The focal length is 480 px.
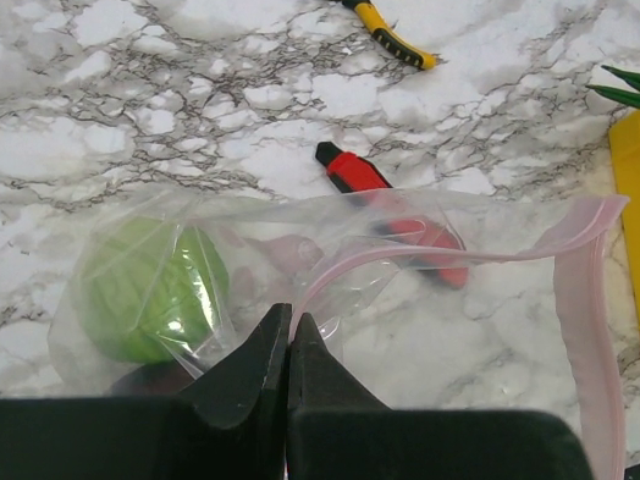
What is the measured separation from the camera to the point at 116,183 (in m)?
0.370

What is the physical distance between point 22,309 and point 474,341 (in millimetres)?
348

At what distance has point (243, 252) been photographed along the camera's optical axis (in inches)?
14.56

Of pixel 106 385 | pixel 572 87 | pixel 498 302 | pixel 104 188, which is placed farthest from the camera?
pixel 572 87

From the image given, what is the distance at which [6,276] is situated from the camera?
0.343 meters

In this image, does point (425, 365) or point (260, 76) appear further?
point (260, 76)

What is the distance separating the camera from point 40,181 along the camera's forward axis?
14.24 inches

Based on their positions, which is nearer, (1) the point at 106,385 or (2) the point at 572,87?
(1) the point at 106,385

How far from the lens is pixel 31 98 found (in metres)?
0.374

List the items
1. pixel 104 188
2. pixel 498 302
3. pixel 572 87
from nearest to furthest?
pixel 104 188, pixel 498 302, pixel 572 87

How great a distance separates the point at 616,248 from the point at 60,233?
18.28 inches

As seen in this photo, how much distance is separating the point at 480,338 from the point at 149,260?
0.266m

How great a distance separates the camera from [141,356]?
0.305 metres

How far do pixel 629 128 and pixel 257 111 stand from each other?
1.039ft

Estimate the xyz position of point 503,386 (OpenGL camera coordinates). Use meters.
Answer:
(0.149, -0.119, -0.384)

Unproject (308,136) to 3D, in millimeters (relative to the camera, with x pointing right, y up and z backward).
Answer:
(-10, 86, -403)

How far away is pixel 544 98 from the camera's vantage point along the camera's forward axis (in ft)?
1.465

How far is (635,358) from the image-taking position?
1.335ft

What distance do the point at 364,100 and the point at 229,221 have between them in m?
0.158

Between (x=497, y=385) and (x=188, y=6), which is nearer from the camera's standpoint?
(x=497, y=385)

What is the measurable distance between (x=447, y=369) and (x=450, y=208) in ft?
0.436

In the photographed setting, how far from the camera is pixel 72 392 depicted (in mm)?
333

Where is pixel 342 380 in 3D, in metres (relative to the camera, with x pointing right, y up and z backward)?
(0.004, -0.026, -0.087)
